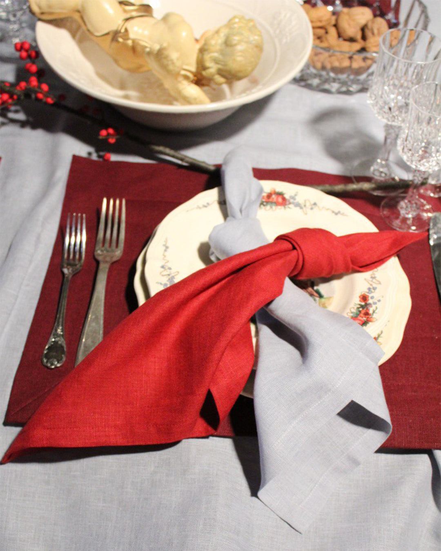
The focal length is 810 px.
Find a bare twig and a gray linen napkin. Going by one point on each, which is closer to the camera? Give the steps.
Bare twig: at (363, 186), depth ≈ 85.7 cm
Gray linen napkin: at (303, 375), depth ≈ 64.9 cm
Depths: 64.9 < 85.7
Answer: gray linen napkin
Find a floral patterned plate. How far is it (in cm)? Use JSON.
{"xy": [279, 218], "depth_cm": 80.6}
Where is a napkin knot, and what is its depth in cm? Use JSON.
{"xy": [317, 253], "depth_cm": 71.3}
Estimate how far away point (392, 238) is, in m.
0.75
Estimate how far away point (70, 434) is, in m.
0.63
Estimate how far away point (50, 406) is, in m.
0.63
